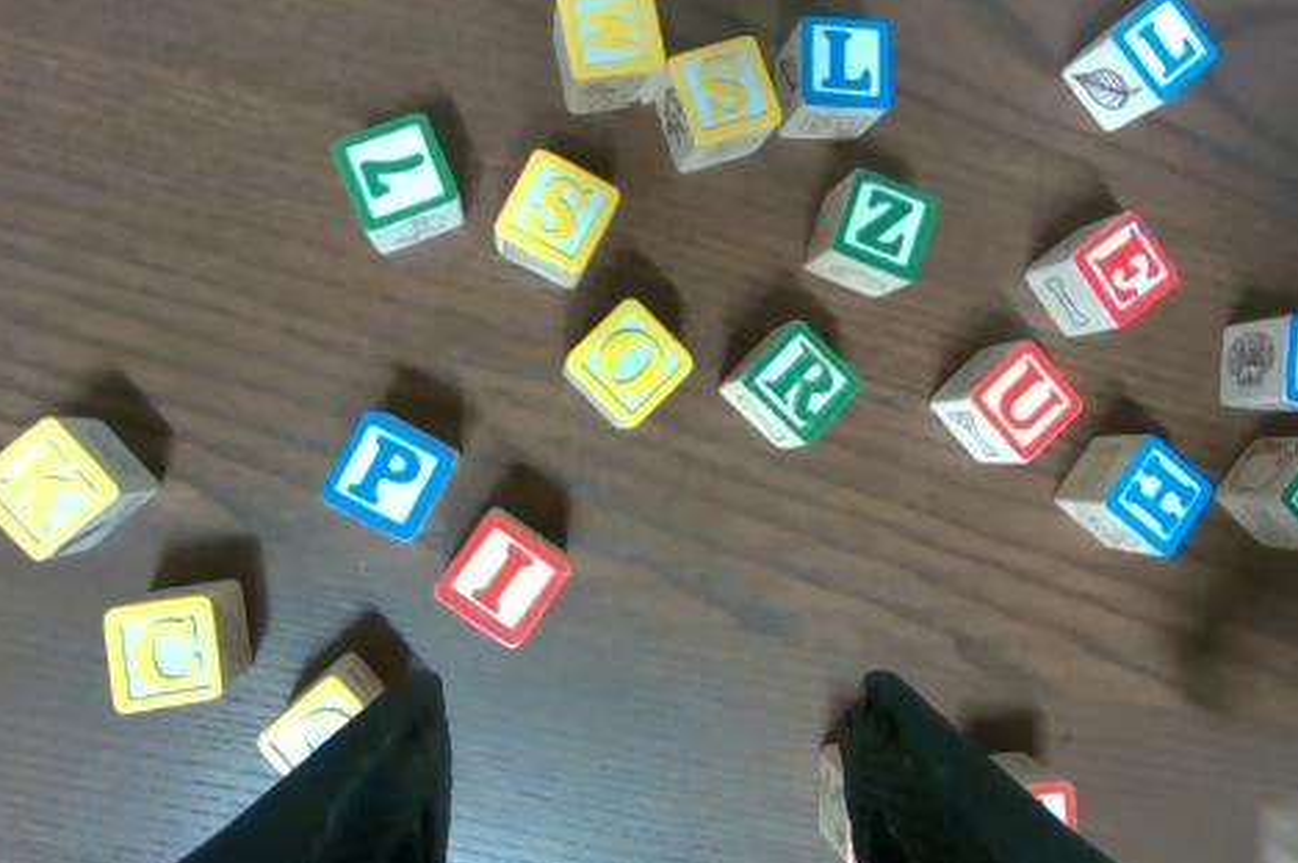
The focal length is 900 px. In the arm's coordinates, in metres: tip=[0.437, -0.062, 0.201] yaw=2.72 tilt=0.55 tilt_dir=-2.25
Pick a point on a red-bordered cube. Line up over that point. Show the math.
Red-bordered cube: pixel (507, 573)
Where the gripper would land: (544, 565)
Error right in the picture ≈ -0.011 m
Error up in the picture ≈ -0.003 m
Picture right, in the arm's axes = (cos(yaw), sin(yaw)) = (cos(2.72), sin(2.72)) = (-0.912, 0.409)
Picture up, in the arm's axes = (-sin(yaw), cos(yaw)) = (-0.409, -0.912)
Move = error right * picture right + error up * picture up = -0.011 * (-0.912, 0.409) + (-0.003) * (-0.409, -0.912) = (0.011, -0.002) m
New position = tip + move = (0.437, -0.062) + (0.011, -0.002) = (0.448, -0.064) m
Length of the move = sqrt(0.011^2 + (-0.002)^2) = 0.011 m
Already lined up (within 0.02 m)? 0.011 < 0.02, so yes
